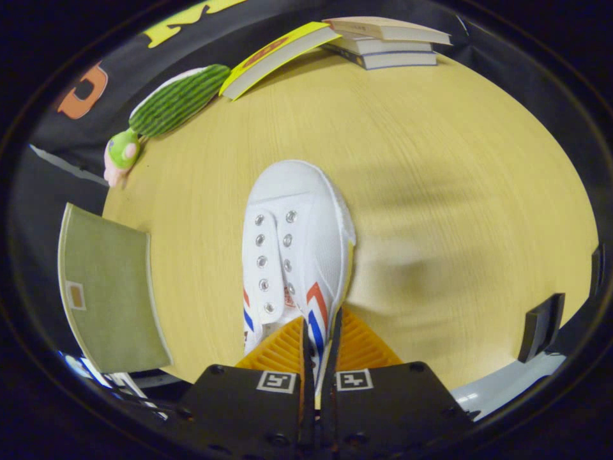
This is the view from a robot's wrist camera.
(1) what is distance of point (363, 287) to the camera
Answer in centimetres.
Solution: 15.7cm
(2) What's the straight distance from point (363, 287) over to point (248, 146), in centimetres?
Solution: 24.0cm
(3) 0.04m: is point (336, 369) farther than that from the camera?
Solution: yes
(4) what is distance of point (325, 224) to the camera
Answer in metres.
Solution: 0.135m
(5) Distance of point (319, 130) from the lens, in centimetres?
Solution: 21.3cm
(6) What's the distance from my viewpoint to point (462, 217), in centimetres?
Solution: 13.9cm
